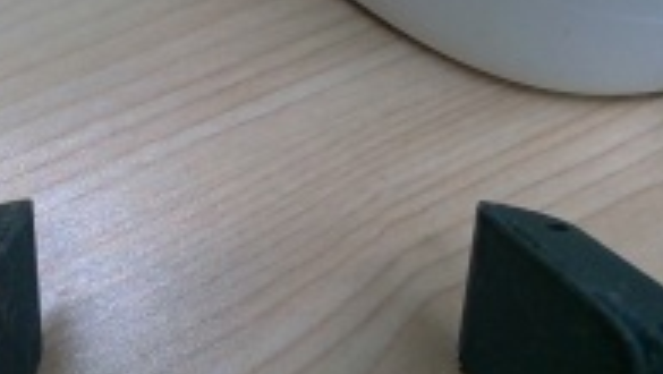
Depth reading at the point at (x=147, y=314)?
10 cm.
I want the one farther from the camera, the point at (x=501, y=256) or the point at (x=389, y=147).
The point at (x=389, y=147).
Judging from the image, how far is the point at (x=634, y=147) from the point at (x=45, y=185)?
10 cm.
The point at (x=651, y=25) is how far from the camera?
12 cm.
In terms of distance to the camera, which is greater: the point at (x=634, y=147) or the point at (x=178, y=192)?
The point at (x=634, y=147).
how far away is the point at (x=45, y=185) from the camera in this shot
11 cm.
